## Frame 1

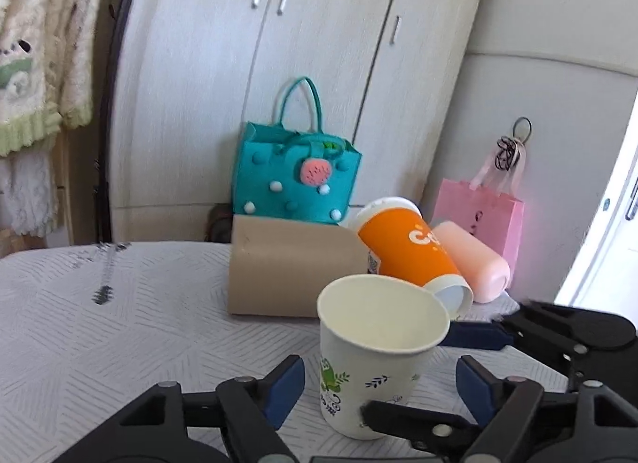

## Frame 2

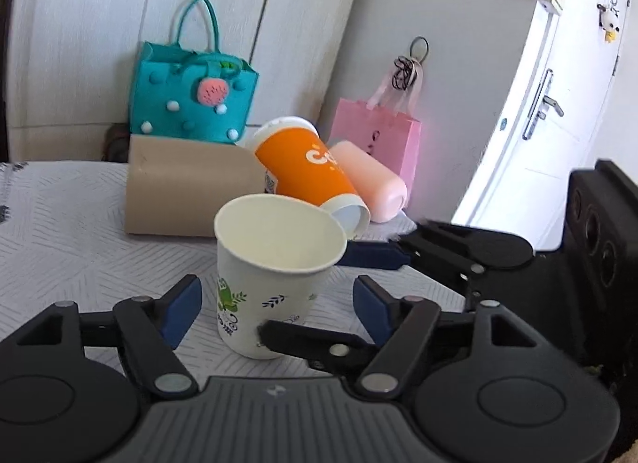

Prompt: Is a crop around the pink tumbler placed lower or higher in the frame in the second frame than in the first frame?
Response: Higher.

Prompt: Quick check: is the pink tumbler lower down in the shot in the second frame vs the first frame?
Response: No.

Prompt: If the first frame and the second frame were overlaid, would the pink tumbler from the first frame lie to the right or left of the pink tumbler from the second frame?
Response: Right.

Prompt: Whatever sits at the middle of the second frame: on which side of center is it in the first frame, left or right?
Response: Right.

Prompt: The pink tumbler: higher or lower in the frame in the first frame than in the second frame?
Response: Lower.

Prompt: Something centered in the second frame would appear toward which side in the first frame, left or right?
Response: Right.

